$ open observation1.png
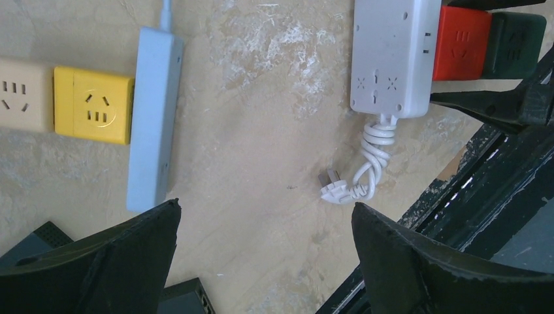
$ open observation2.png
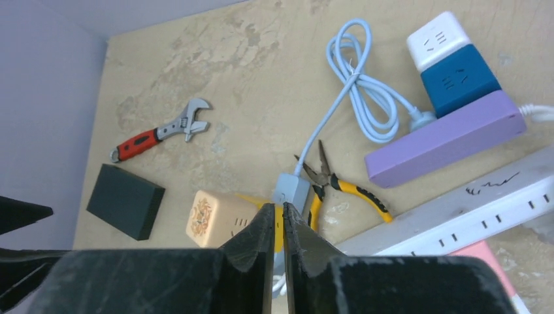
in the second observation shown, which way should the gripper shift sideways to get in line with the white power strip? right
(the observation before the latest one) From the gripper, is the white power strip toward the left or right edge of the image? right
